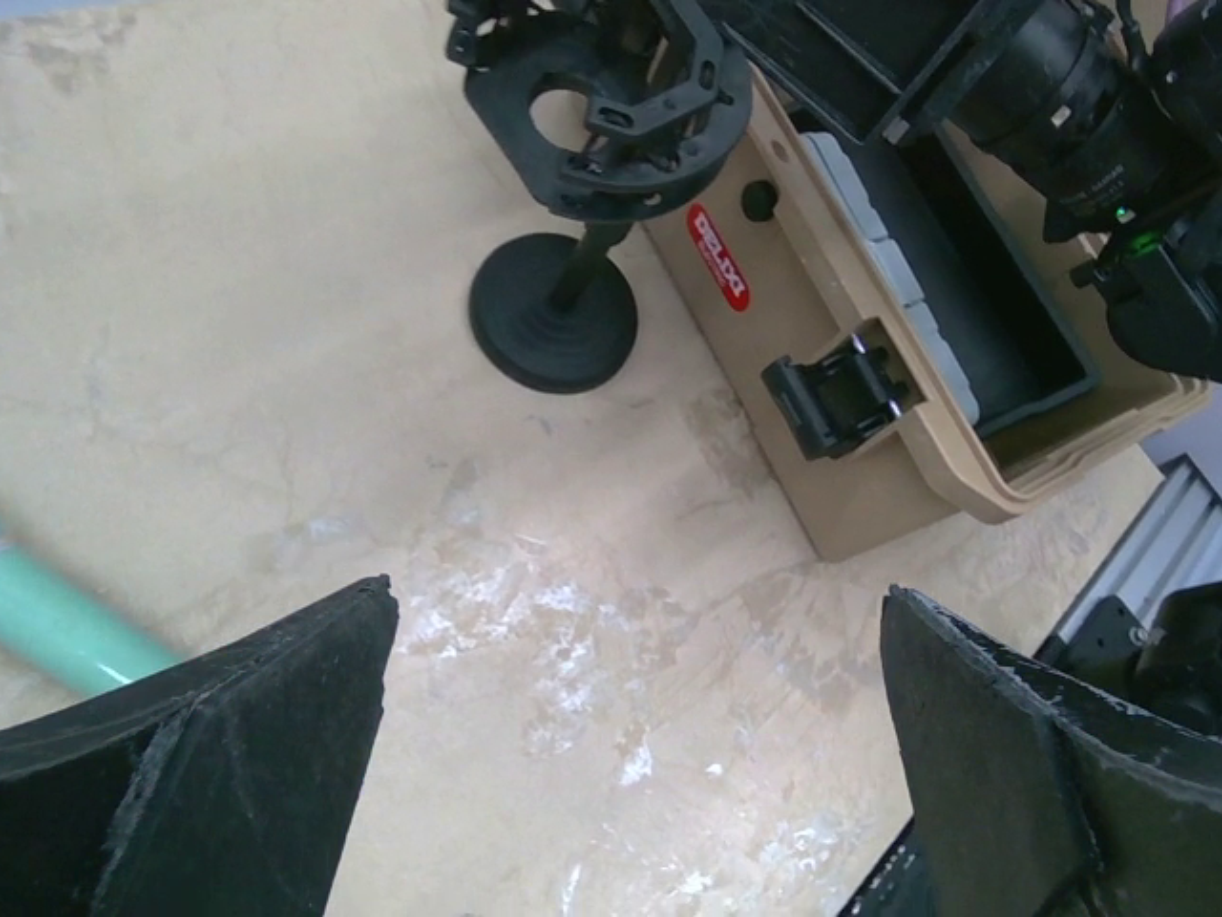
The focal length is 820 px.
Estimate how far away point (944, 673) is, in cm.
11.2
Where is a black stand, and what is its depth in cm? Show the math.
Pixel: (548, 297)
Edge pixels: (470, 315), (634, 305)
Apparent span = sqrt((634 - 470)**2 + (315 - 305)**2) = 164 px
Real span ~ 11.0 cm
Distance from the camera = focal length * real span / apparent span = 820 * 11.0 / 164 = 55.0 cm
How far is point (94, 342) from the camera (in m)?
0.422
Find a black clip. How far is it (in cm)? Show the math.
Pixel: (835, 396)
Edge pixels: (822, 359), (866, 439)
Apparent span = sqrt((866 - 822)**2 + (439 - 359)**2) = 91 px
Real span ~ 4.9 cm
Distance from the camera = focal length * real span / apparent span = 820 * 4.9 / 91 = 44.2 cm
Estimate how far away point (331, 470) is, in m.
0.447
